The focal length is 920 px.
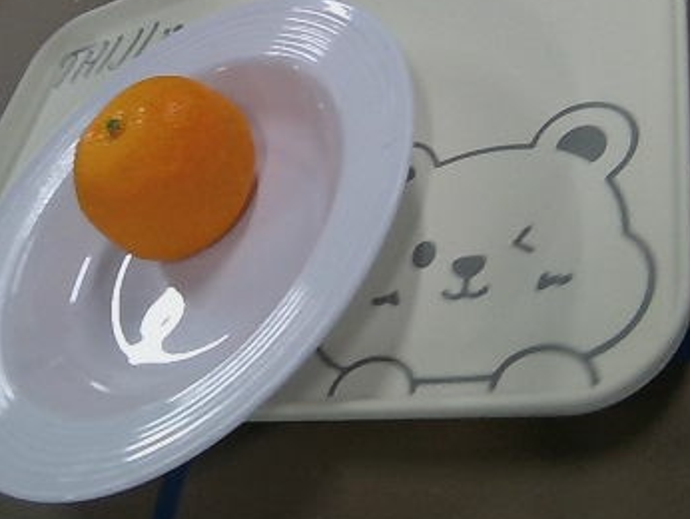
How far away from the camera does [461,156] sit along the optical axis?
331 millimetres

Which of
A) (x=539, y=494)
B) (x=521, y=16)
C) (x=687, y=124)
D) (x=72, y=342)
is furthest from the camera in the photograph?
(x=72, y=342)

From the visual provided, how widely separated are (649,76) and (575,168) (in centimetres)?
4.1

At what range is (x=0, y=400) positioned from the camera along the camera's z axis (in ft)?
1.157

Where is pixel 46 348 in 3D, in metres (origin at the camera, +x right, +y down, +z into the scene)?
(-0.126, 0.038, 0.388)

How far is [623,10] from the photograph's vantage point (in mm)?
329

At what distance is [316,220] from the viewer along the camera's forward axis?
1.161ft

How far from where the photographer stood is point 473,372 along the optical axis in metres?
0.281

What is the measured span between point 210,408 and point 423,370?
0.067 meters

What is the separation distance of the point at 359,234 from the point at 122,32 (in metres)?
0.284

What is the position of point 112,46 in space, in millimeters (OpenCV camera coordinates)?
(-135, -123, 520)

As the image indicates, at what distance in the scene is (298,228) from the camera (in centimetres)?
35.8

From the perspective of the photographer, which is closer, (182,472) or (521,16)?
(182,472)

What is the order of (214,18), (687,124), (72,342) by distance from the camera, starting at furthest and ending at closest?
(214,18)
(72,342)
(687,124)

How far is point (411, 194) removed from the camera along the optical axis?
0.334 metres

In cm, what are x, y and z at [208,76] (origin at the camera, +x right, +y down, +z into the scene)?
(-6.4, -8.5, 42.1)

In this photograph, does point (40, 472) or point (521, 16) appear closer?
point (40, 472)

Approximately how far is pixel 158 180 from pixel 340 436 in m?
0.122

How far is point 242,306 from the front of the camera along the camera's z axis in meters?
0.351

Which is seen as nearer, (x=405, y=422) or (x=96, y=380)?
(x=405, y=422)

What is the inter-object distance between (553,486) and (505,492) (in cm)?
1.3

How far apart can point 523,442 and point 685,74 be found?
0.405ft

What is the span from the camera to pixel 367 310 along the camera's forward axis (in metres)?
0.316
